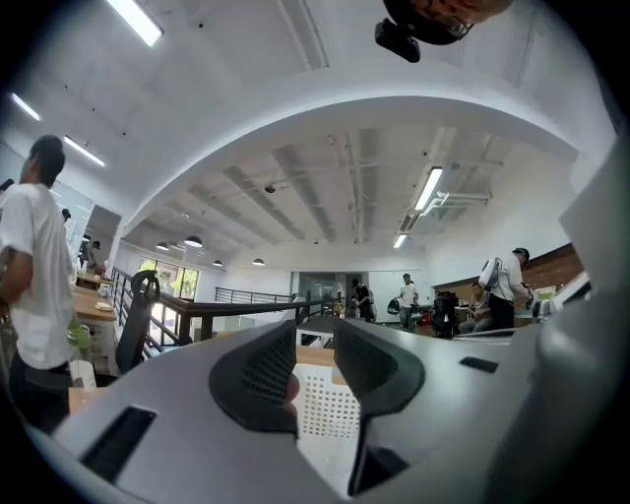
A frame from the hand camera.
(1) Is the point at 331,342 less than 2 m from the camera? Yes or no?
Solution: No
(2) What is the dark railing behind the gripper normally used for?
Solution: It is normally used to keep people from falling over an edge and to give them something to hold.
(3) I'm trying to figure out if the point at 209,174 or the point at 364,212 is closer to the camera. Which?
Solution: The point at 209,174
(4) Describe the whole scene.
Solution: This is a wide fisheye view of a bright indoor space with white walls, a high ceiling and long light fixtures. Several people are standing or working around the room, and a dark railing runs through the middle. The gripper's two dark fingers are in the foreground, with a white perforated object between them.
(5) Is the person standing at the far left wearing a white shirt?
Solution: Yes, the person at the far left is wearing a white shirt.
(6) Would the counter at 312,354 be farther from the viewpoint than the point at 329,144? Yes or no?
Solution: No
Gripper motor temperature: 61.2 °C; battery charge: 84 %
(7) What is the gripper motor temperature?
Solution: The gripper motor temperature is 61.2 °C.
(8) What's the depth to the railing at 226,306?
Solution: 0.91 m
